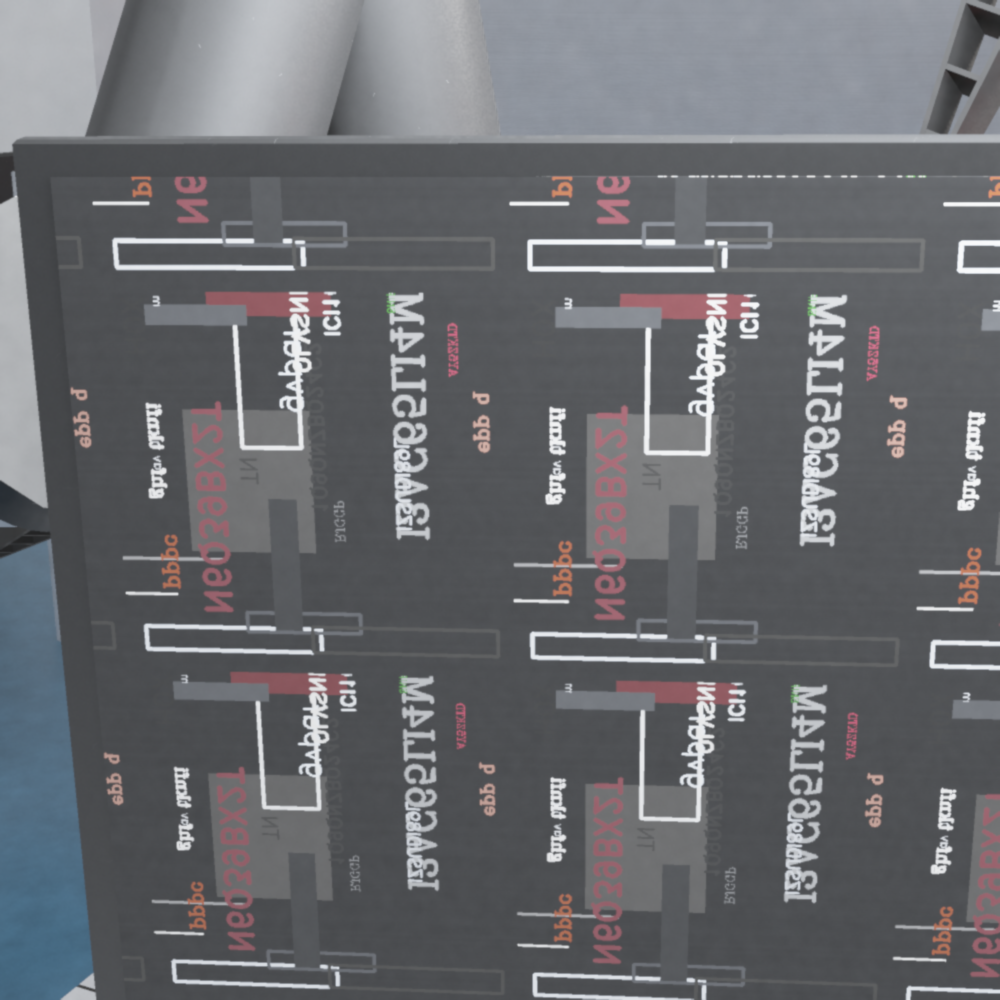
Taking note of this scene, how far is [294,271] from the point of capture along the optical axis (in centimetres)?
43.9

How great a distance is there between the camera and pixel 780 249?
16.83 inches

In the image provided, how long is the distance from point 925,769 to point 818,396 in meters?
0.11

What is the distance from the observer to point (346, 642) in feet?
1.54

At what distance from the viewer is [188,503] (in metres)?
0.46

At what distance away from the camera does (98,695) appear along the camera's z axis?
481 millimetres

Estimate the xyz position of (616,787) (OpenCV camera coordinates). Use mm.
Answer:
(31, 77, 477)

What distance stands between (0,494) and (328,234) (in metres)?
0.23

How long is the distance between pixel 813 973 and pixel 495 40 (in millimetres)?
3647

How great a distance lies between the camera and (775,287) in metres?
0.43

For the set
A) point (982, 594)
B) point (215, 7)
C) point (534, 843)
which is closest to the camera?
point (982, 594)

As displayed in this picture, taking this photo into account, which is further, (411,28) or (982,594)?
(411,28)

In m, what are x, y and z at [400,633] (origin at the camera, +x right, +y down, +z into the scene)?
(-0.026, 0.035, 0.468)

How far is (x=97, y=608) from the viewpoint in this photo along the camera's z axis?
1.551 ft

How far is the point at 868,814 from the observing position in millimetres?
473

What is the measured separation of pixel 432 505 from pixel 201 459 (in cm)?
6.1

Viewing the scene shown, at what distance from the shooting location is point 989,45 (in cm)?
370.8

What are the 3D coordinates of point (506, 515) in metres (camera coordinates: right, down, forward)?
(0.002, 0.004, 0.455)

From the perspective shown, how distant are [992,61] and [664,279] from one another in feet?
0.74

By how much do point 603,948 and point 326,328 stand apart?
7.44 inches

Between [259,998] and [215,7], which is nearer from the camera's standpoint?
[259,998]

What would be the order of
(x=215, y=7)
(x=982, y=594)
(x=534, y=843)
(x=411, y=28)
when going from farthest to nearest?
(x=411, y=28) → (x=215, y=7) → (x=534, y=843) → (x=982, y=594)
